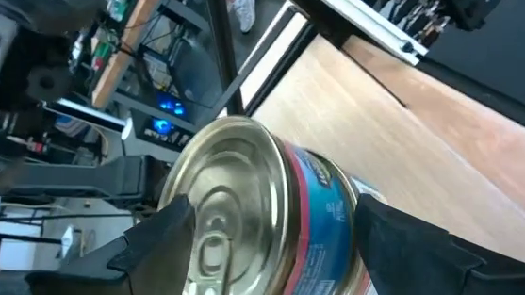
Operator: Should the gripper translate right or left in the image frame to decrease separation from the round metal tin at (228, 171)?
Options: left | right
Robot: left
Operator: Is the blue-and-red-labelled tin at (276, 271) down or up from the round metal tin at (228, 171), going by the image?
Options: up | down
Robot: down
